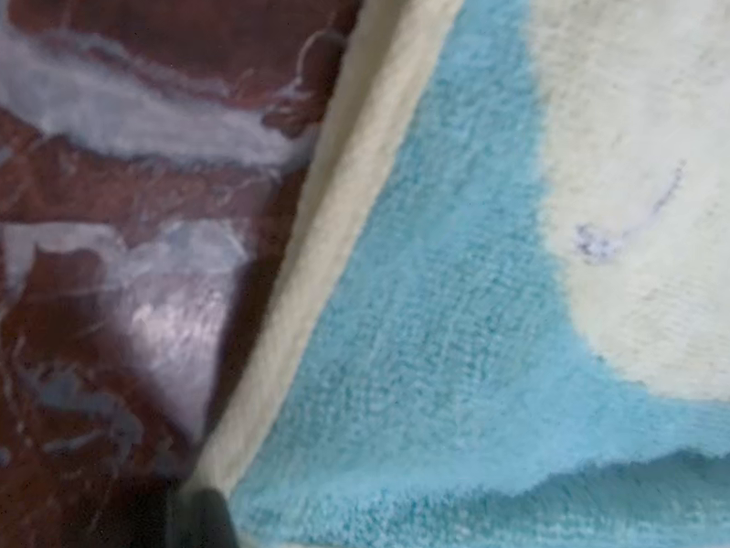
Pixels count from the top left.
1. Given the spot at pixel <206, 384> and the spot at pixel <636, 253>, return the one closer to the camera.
The spot at pixel <206, 384>
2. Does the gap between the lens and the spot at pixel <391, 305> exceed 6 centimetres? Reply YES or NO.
YES
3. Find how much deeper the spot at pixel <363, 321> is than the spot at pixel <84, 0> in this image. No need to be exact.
4 centimetres
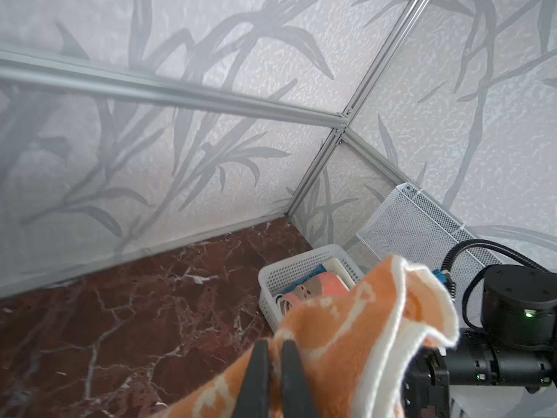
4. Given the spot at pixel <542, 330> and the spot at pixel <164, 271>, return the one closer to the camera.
The spot at pixel <542, 330>
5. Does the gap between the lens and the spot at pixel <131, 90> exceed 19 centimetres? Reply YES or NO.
YES
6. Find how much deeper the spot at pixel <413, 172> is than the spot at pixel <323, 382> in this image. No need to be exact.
63 centimetres
